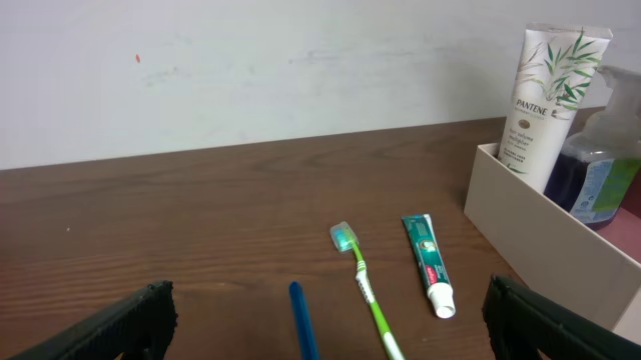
Question: If a scanner moves across this frame right to left, which of the white Pantene tube @ column 564, row 49 or the small toothpaste tube @ column 417, row 223 gets scanned earlier?
Answer: the white Pantene tube

Question: If you rotated the image a half turn, which side of the white Pantene tube @ column 564, row 49 would the green toothbrush @ column 344, row 236 be on, left or right?
Answer: right

Question: Discarding the one that sits higher in the picture, which of the small toothpaste tube @ column 417, row 223 or the white Pantene tube @ column 564, row 49 is kept?
Answer: the small toothpaste tube

